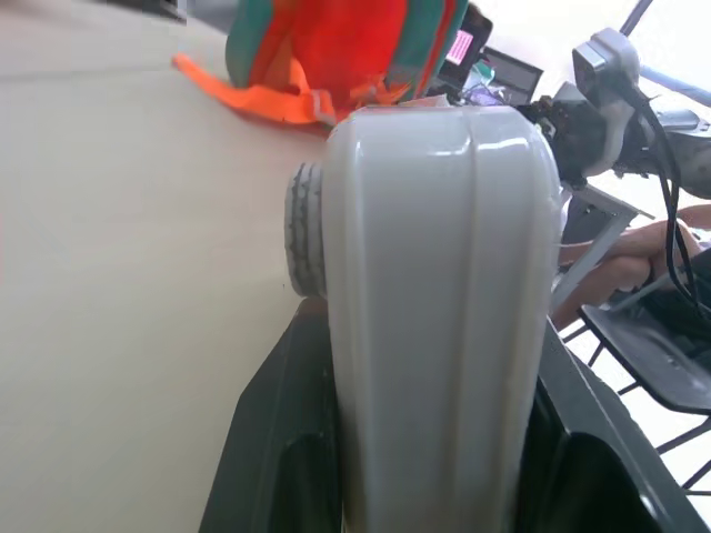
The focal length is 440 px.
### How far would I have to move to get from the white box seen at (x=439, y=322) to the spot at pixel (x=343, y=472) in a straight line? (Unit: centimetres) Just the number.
2.7

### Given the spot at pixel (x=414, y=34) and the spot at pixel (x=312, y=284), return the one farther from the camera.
spot at pixel (x=414, y=34)

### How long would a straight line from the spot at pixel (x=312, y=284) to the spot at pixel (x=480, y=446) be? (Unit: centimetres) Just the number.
3.4

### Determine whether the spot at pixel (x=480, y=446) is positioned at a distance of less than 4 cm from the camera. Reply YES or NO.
NO

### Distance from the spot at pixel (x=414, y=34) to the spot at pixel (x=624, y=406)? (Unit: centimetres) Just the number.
39.5

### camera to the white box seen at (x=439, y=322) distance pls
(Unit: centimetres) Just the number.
5.9

